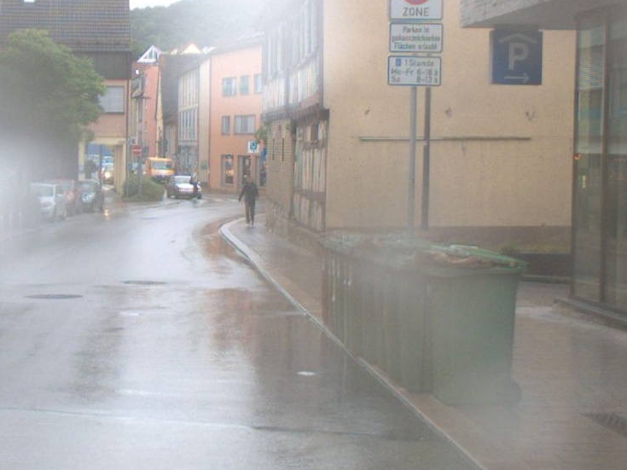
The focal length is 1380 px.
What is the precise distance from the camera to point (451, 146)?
101ft

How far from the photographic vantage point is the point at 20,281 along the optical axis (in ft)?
75.4

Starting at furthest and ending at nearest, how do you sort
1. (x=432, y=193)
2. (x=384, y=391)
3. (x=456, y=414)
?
(x=432, y=193), (x=384, y=391), (x=456, y=414)

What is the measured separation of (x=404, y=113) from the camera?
1204 inches

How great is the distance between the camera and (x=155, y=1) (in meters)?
15.0

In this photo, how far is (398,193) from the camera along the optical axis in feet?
101

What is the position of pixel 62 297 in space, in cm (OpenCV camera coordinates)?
(-357, 85, 1942)

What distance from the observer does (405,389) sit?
37.2ft

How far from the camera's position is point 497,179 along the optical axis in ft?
101

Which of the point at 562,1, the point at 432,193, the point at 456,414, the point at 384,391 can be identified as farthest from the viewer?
the point at 432,193

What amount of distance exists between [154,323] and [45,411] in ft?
21.8

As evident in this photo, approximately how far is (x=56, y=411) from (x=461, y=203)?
21789 mm

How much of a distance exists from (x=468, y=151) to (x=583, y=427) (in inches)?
839

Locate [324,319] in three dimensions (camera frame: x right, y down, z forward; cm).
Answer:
(13, 100, 1726)

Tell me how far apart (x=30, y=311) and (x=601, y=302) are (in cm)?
700

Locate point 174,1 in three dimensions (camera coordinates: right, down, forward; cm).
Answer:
(-152, -245, 1502)

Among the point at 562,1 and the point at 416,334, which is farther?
the point at 562,1

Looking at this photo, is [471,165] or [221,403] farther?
[471,165]

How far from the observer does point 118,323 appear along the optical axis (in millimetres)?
15814

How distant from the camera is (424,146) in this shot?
30.6 metres

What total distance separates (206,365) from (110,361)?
0.94 meters

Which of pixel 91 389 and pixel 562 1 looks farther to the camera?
pixel 562 1

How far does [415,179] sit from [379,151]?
0.97m
